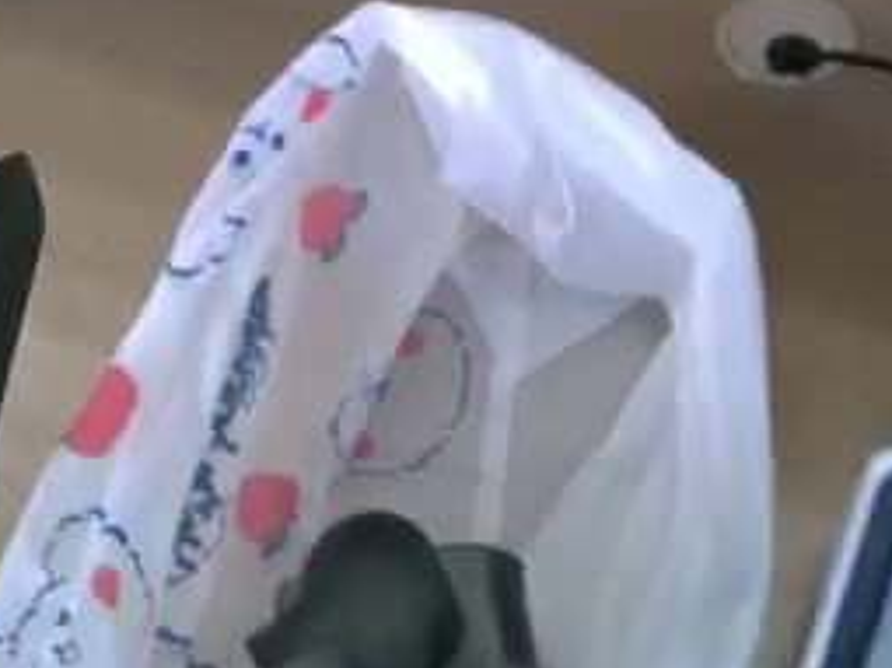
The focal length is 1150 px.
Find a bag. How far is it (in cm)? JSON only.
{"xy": [446, 340], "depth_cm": 42.6}
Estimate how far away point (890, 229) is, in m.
0.428
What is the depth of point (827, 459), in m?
0.378
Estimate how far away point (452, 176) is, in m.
0.419
